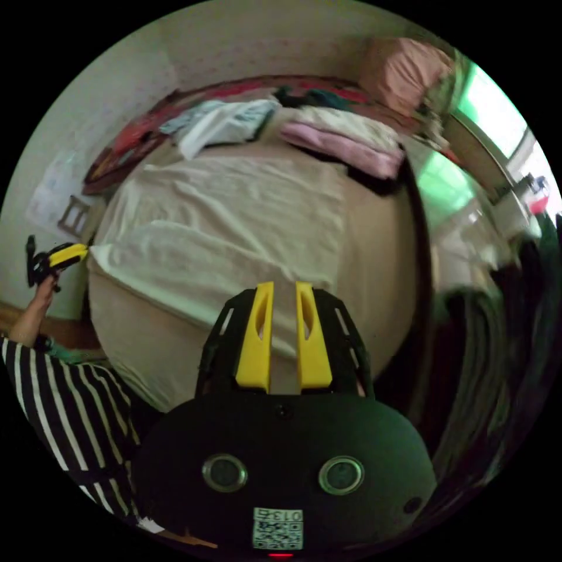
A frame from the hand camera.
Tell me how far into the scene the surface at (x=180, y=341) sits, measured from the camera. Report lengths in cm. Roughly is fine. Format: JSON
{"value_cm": 24}
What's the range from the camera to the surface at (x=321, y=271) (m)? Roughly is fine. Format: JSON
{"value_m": 0.25}
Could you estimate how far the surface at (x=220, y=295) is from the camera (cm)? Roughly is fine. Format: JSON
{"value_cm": 25}
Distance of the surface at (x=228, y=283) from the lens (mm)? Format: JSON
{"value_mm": 251}
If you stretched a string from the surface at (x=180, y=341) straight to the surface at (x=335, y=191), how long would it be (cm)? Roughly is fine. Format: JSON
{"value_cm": 40}
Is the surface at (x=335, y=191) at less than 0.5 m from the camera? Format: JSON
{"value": true}
